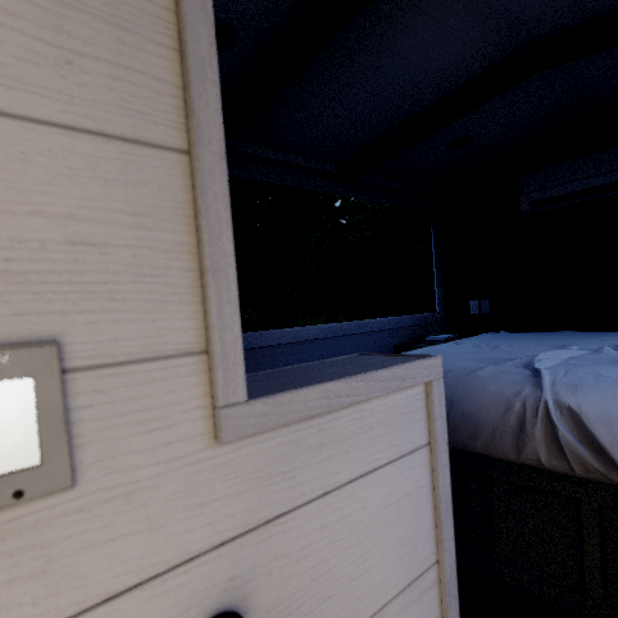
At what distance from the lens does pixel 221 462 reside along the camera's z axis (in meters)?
0.46

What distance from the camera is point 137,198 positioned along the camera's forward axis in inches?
16.7

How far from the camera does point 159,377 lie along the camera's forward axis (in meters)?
0.42

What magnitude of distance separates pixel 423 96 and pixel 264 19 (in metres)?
1.12

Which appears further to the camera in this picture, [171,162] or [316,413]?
[316,413]

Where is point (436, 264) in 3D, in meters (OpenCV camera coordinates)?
(1.25, -0.42, 4.00)

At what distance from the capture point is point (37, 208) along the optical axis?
1.20 feet

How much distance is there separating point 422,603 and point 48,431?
68 centimetres

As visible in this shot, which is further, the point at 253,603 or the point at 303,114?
the point at 303,114

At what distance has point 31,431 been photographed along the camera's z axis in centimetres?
34

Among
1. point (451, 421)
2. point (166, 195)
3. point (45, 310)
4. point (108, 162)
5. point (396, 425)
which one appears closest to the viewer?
point (45, 310)

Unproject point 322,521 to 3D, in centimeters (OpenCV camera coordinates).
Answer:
(2, 30, 55)

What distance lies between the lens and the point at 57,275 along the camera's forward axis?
37 centimetres

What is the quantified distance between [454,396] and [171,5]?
1487 millimetres

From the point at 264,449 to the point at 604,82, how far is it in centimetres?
318

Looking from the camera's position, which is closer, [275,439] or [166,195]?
[166,195]

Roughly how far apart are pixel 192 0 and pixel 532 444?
1.46 metres

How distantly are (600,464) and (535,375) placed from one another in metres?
0.38

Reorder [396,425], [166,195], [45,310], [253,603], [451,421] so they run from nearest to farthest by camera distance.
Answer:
[45,310] → [166,195] → [253,603] → [396,425] → [451,421]

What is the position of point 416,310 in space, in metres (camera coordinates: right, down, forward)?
(3.35, 0.10, 12.79)

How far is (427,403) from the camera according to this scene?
2.41 ft

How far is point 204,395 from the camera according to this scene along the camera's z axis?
0.45 metres

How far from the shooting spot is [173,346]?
0.44 metres
